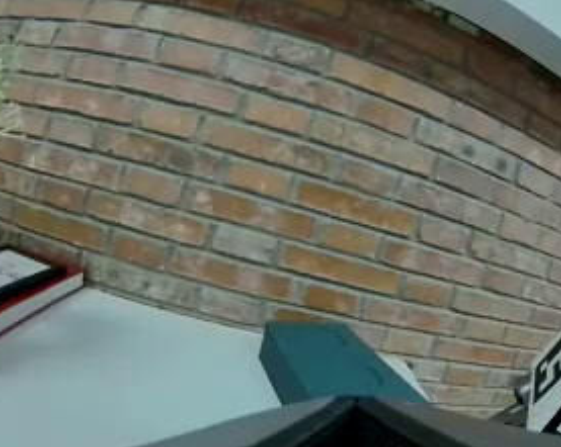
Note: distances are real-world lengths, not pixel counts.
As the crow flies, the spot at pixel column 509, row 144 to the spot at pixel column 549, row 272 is 32.4 cm.
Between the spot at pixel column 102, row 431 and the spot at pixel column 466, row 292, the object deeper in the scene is the spot at pixel column 466, row 292.
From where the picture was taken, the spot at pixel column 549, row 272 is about 53.4 cm away.
